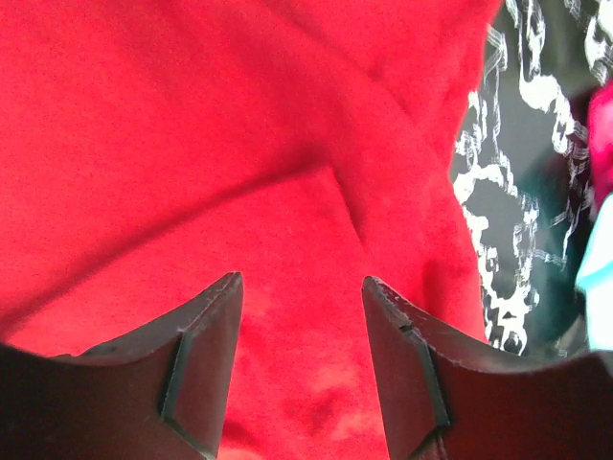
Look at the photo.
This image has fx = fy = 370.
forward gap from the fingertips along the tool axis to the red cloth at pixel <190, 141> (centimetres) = 5.7
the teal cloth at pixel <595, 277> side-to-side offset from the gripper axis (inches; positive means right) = 8.7
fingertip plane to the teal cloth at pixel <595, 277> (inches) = 3.0
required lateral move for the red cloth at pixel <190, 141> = left
